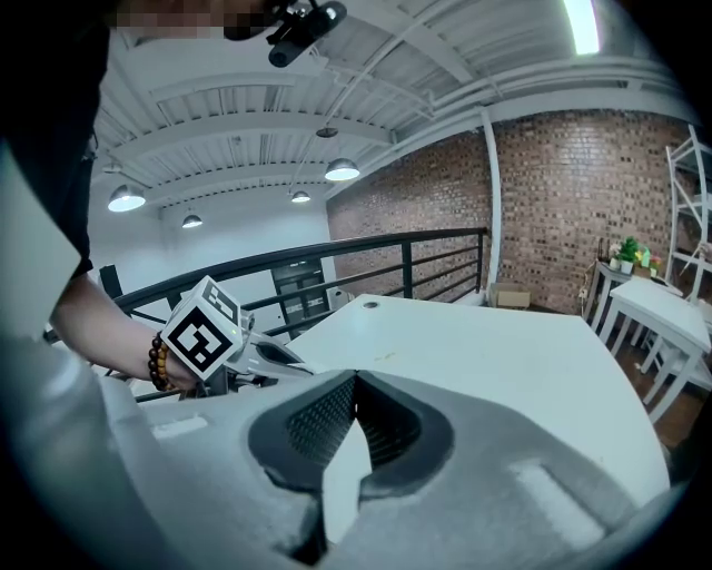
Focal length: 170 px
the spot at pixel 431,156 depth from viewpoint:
7.0 ft
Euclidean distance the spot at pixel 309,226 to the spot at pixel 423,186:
13.5 ft
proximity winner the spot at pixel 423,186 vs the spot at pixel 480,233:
the spot at pixel 480,233
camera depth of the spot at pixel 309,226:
18.0 ft
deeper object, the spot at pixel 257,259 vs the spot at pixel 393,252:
the spot at pixel 393,252
